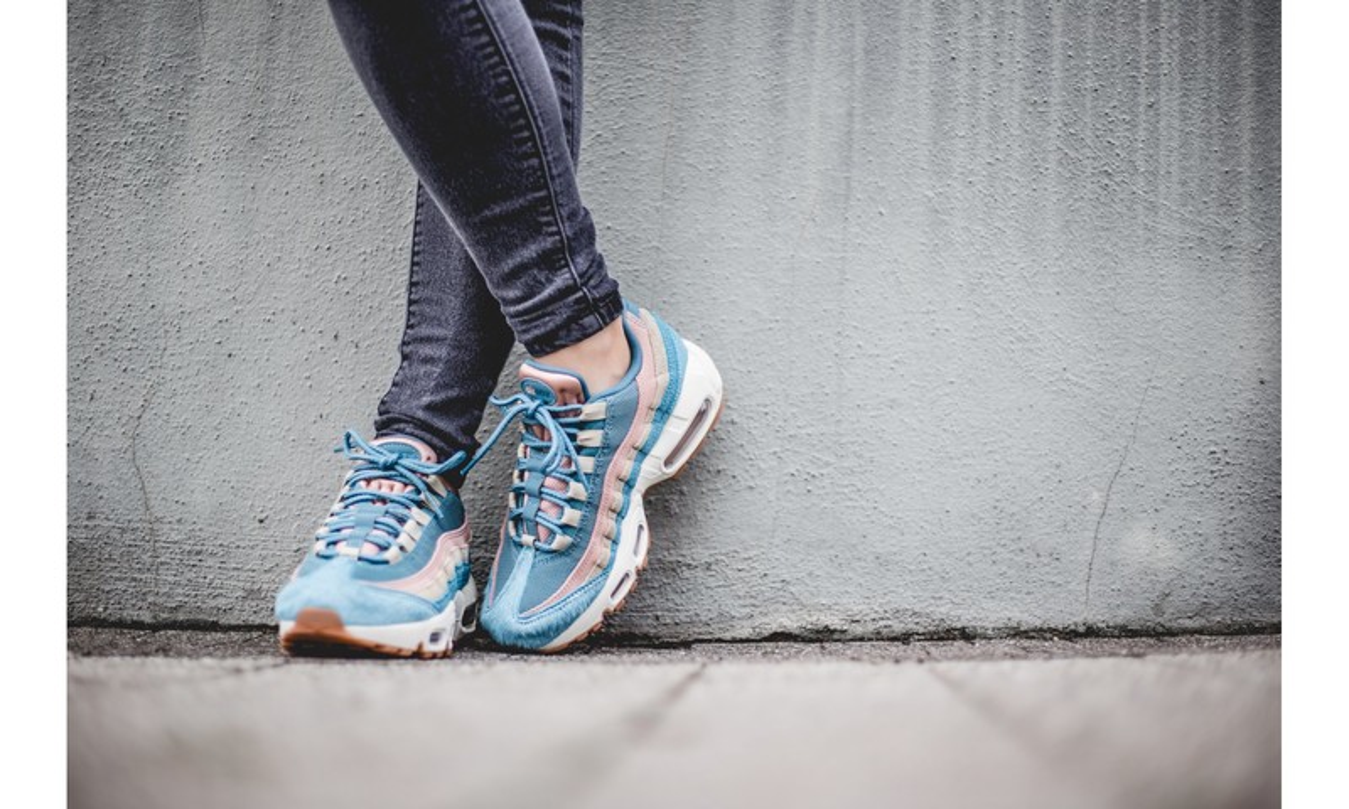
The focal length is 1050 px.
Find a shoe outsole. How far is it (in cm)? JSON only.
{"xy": [351, 644], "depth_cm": 63.0}
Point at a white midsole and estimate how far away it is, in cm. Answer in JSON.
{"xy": [651, 476], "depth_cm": 72.0}
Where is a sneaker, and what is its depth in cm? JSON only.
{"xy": [592, 482], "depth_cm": 69.7}
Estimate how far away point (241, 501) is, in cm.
81.7
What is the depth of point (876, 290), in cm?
81.0
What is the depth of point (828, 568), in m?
0.794
